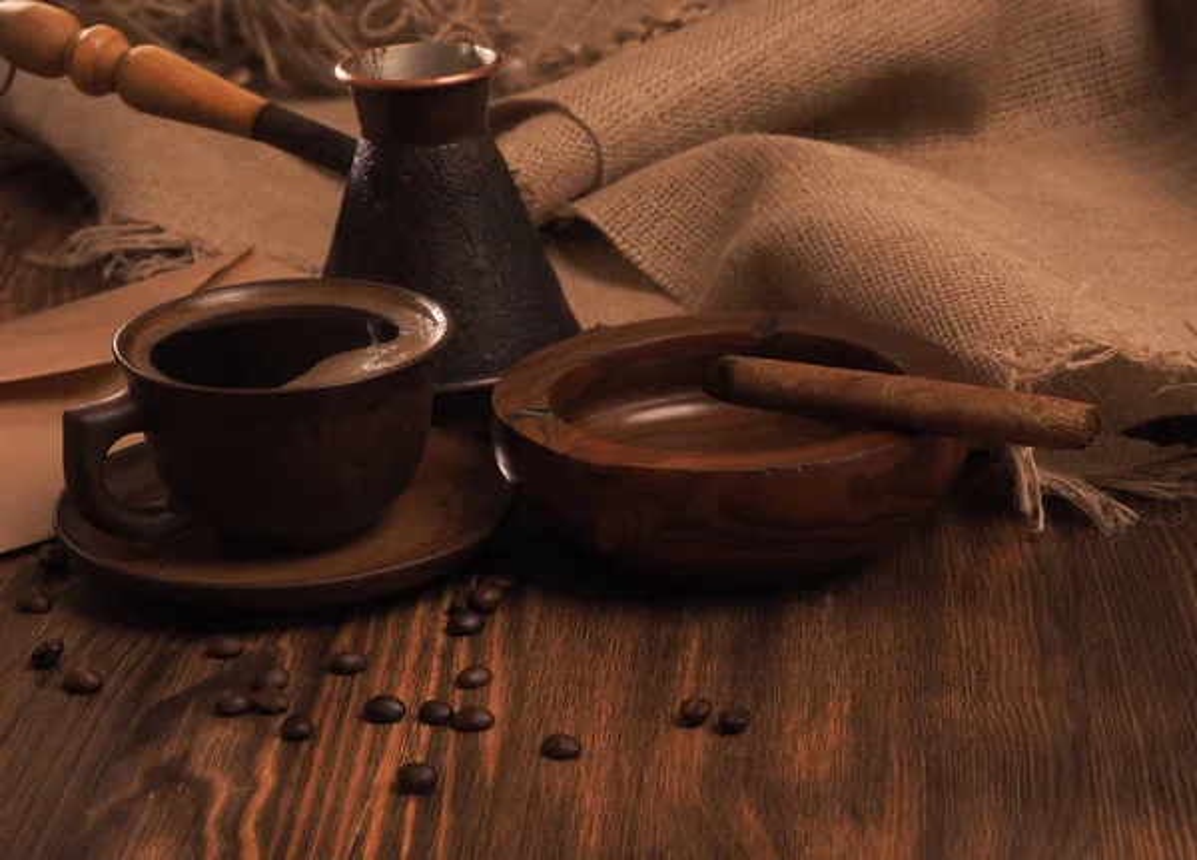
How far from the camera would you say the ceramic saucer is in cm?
about 83.8 centimeters
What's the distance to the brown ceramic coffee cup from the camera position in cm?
about 81.3 centimeters
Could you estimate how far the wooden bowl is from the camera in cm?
about 82.7 centimeters
